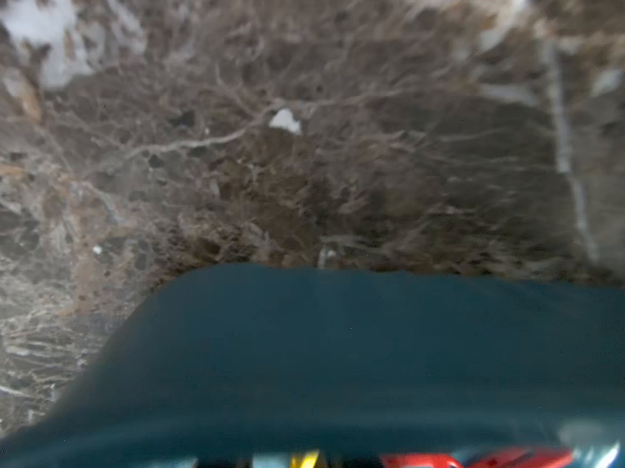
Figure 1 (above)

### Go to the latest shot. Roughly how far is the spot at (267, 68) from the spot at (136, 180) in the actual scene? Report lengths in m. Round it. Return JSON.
{"estimate_m": 0.05}

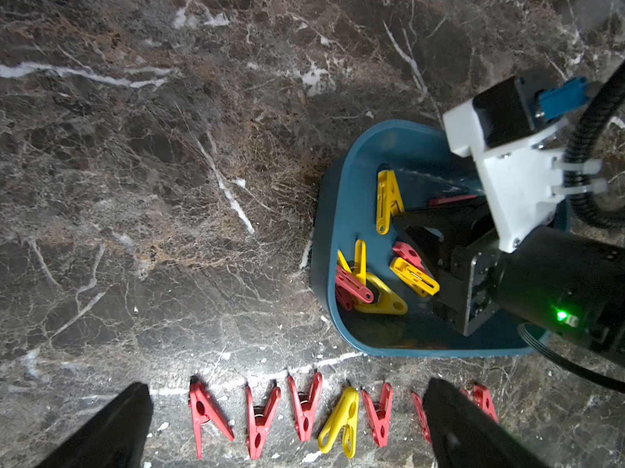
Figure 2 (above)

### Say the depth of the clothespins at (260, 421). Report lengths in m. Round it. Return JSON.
{"estimate_m": 0.24}

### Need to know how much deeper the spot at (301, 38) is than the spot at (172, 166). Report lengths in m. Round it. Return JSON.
{"estimate_m": 0.04}

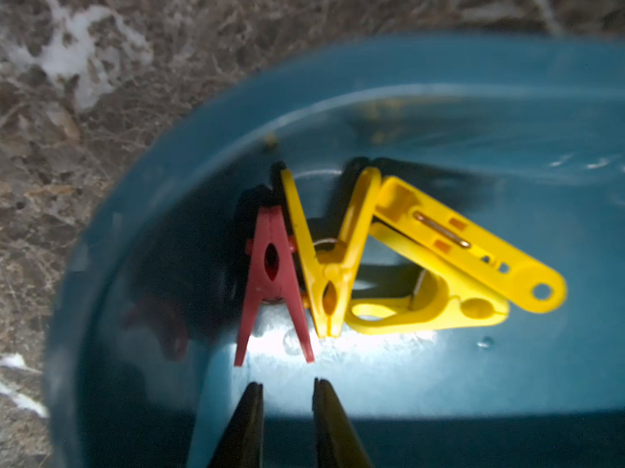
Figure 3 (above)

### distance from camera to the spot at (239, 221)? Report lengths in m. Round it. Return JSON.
{"estimate_m": 0.09}

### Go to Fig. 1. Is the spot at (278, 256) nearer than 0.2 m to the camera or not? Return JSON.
{"estimate": true}

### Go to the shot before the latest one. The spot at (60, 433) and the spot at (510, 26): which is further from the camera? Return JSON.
{"estimate": "spot at (510, 26)"}

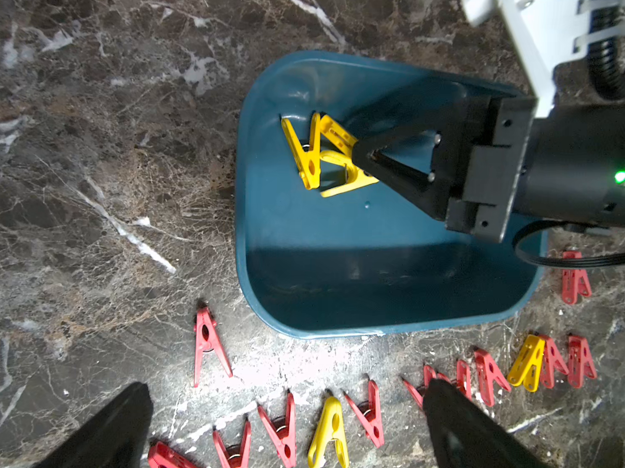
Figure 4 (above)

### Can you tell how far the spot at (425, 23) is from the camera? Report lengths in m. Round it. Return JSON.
{"estimate_m": 0.27}

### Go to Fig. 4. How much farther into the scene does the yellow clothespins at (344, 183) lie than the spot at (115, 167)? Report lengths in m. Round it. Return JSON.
{"estimate_m": 0.06}

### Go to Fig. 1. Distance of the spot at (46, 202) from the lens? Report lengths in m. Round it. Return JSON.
{"estimate_m": 0.08}

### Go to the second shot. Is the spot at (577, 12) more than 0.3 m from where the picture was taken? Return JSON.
{"estimate": true}

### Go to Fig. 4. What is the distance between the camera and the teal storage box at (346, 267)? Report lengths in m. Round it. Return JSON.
{"estimate_m": 0.25}

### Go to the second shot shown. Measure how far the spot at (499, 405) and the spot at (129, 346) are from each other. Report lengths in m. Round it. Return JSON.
{"estimate_m": 0.41}

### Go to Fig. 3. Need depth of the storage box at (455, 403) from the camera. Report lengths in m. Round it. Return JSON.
{"estimate_m": 0.13}

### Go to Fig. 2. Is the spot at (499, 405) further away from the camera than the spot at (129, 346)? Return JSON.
{"estimate": true}

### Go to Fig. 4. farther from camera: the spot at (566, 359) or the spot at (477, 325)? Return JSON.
{"estimate": "spot at (566, 359)"}

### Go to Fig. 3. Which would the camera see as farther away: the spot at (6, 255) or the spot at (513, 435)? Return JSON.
{"estimate": "spot at (513, 435)"}

